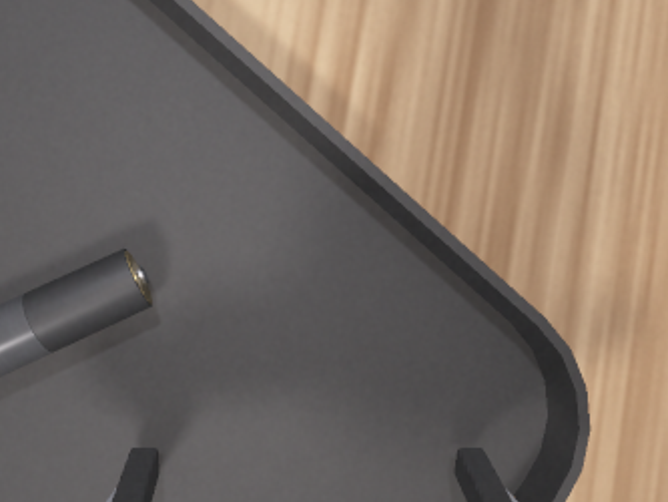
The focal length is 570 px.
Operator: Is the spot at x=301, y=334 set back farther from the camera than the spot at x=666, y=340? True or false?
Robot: False
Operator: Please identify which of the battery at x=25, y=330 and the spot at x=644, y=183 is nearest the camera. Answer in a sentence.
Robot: That would be the battery at x=25, y=330.
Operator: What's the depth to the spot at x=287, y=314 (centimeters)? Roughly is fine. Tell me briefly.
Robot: Maybe 14 centimetres.
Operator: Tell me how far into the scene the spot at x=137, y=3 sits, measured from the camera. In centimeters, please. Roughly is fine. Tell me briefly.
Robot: 13 centimetres.
